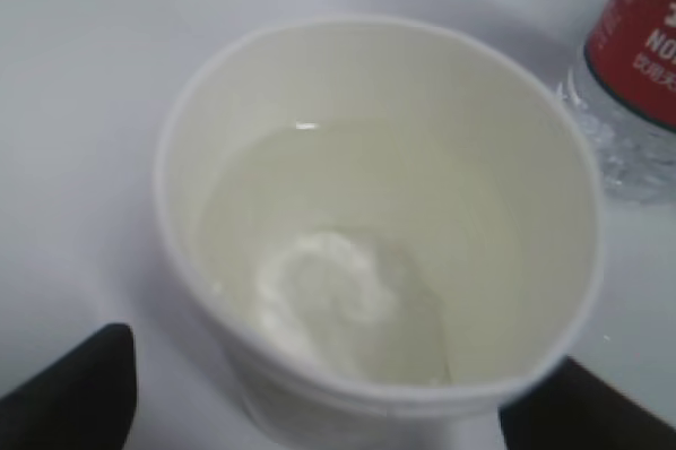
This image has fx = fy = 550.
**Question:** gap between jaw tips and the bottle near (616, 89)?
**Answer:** Around 0.132 meters

